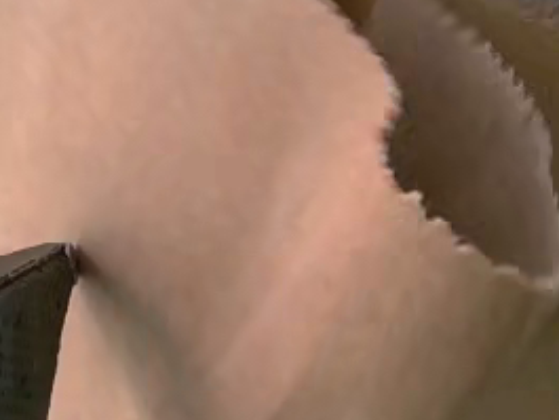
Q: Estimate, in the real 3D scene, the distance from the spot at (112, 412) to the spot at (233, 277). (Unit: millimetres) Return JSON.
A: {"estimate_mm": 28}
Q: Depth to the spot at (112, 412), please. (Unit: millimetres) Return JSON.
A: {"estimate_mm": 104}
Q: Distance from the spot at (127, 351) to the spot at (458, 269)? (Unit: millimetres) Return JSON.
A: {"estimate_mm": 47}
